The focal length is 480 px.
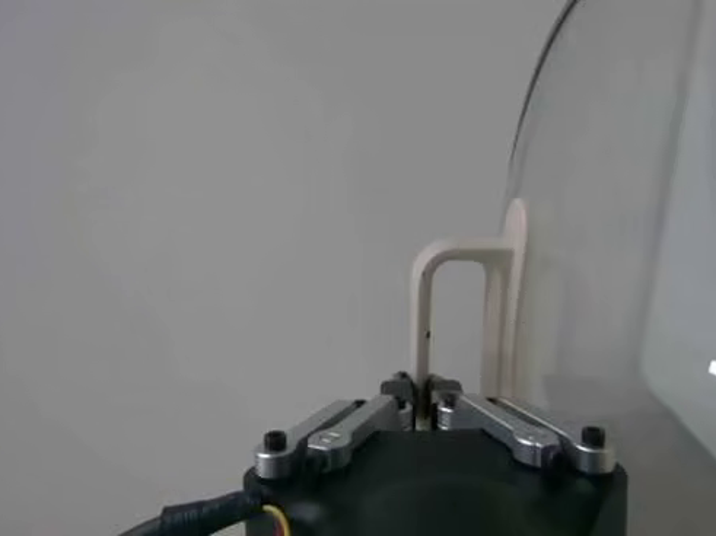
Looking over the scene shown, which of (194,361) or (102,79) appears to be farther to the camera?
(194,361)

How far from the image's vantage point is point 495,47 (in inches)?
19.88

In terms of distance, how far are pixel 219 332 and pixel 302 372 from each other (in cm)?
11.8

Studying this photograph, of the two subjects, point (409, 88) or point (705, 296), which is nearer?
point (705, 296)

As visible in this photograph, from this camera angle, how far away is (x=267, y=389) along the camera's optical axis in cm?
63.8

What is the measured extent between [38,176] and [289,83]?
338mm

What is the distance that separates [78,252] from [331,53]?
0.405m

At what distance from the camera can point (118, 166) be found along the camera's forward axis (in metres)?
0.601

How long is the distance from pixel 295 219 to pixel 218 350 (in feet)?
0.670

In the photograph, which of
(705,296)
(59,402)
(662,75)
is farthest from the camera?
(59,402)

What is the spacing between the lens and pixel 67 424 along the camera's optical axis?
69.6 centimetres

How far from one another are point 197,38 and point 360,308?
361 millimetres

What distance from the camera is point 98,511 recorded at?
0.725m

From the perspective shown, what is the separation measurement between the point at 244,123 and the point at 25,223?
31.6 centimetres

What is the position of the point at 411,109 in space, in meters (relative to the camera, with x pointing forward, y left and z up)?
(0.533, -0.061, 0.176)

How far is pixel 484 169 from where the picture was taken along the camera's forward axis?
1.750 feet

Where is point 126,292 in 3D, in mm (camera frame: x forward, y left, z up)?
(637, 297, -31)

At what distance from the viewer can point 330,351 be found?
24.09 inches

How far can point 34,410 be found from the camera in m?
0.698

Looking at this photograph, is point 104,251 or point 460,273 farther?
point 104,251

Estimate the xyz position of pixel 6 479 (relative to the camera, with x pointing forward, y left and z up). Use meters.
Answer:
(0.733, 0.513, -0.311)

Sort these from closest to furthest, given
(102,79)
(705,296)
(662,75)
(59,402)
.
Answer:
1. (705,296)
2. (662,75)
3. (102,79)
4. (59,402)

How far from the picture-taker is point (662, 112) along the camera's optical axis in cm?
49.3
